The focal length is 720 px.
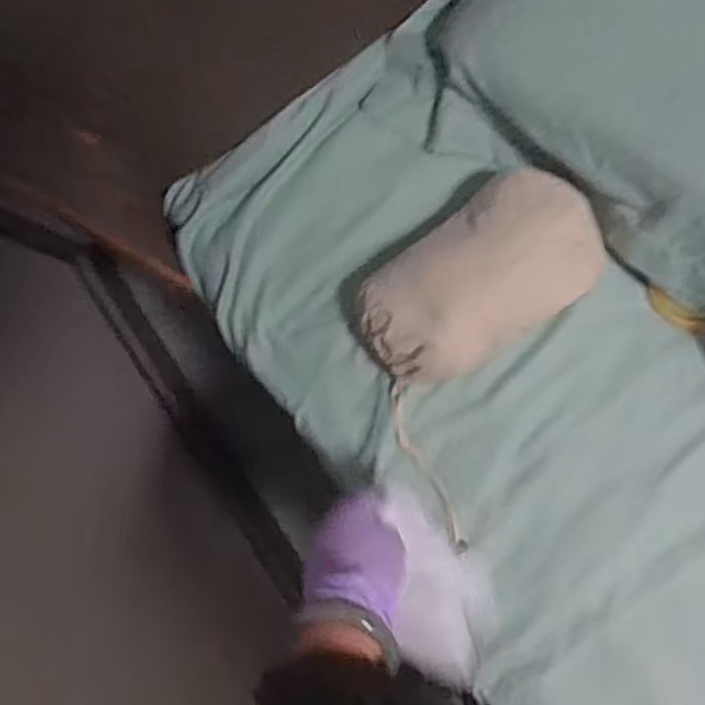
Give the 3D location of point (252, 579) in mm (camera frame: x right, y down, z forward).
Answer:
(-147, 336, 1071)

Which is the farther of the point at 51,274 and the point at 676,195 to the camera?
the point at 51,274

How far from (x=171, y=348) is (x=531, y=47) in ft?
2.553

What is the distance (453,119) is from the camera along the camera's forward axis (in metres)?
0.651

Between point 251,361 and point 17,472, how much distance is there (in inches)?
11.96

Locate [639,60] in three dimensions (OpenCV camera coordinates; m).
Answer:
(0.218, -0.222, 0.550)

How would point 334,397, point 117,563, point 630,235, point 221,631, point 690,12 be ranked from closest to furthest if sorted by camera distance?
point 690,12
point 630,235
point 334,397
point 117,563
point 221,631

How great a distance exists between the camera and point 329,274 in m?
0.698

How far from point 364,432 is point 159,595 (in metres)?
0.439

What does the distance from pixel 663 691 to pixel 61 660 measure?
24.12 inches

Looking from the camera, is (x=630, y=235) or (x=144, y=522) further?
(x=144, y=522)

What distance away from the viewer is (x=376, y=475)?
656 millimetres

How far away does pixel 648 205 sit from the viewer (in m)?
0.578

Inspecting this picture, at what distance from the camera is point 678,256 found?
1.918 ft

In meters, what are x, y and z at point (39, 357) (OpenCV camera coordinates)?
(-0.378, 0.006, 0.875)

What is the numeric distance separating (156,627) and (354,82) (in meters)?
0.697

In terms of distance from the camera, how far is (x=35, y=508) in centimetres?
80.8

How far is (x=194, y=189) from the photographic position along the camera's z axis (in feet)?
2.289

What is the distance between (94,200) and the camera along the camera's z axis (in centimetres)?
65.2

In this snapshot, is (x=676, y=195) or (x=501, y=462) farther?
(x=501, y=462)

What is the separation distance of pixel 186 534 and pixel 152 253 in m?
0.452

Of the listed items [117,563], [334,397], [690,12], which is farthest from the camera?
[117,563]

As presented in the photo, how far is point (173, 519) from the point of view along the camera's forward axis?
0.988 meters
